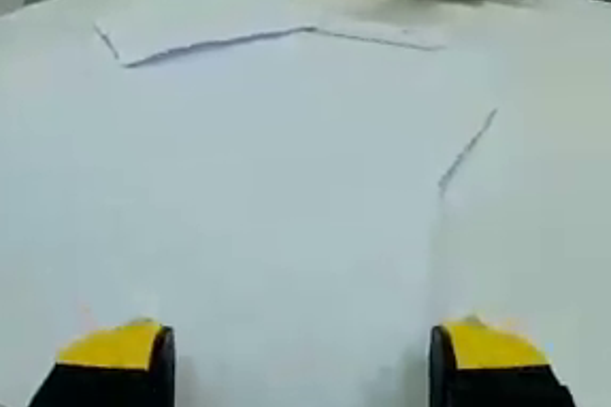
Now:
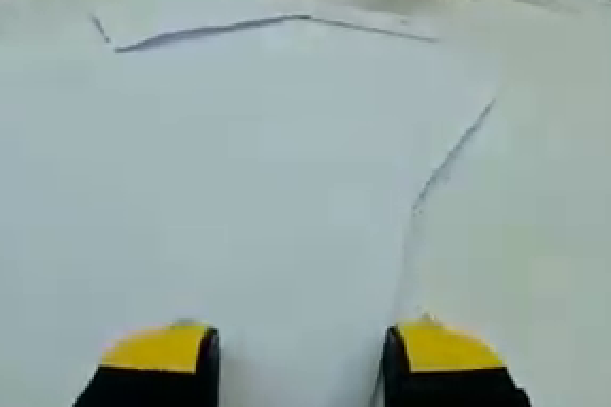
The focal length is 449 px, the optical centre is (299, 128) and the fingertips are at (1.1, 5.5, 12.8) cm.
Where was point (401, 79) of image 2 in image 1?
[407, 90]
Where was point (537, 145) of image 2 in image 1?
[542, 151]
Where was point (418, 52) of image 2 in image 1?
[423, 61]
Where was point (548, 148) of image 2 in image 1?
[552, 153]
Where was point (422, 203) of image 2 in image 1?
[441, 210]
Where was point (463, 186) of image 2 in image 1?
[472, 192]
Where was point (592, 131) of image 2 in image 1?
[596, 135]
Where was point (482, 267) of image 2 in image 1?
[496, 269]
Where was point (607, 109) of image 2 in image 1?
out of view
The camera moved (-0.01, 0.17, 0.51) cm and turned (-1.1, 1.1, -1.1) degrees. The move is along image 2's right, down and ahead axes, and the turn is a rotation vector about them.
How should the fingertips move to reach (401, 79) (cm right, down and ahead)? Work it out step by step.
Same point in image 1: (407, 90)
Lens distortion: small
Corrected for the turn = (407, 90) rotated by (1.1, -1.1, 1.1) degrees = (399, 83)
Parallax in y = 83 - 79 = 4 px, too small to triangulate
Depth by eye ≈ 28.5 cm
Right of the camera = (x - centre x) * depth / focal length = (401 - 299) * 28.5 / 449 = 6.5 cm
Down from the camera = (y - centre y) * depth / focal length = (79 - 128) * 28.5 / 449 = -3.1 cm
Offset = (right, down, depth) - fingertips = (6.5, -3.1, 28.5) - (1.1, 5.5, 12.8) = (5.4, -8.6, 15.7) cm
Would closing now pinch that exact spot? no
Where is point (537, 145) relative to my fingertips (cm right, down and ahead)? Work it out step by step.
Same point in image 1: (542, 151)
Lens distortion: too large to triangulate
Depth by eye ≈ 21.2 cm
Right of the camera ≈ 12.5 cm
Down from the camera ≈ 0.9 cm
Offset = (right, down, depth) - fingertips = (12.5, 0.9, 21.2) - (1.1, 5.5, 12.8) = (11.4, -4.6, 8.4) cm
Would closing now pinch that exact spot? no
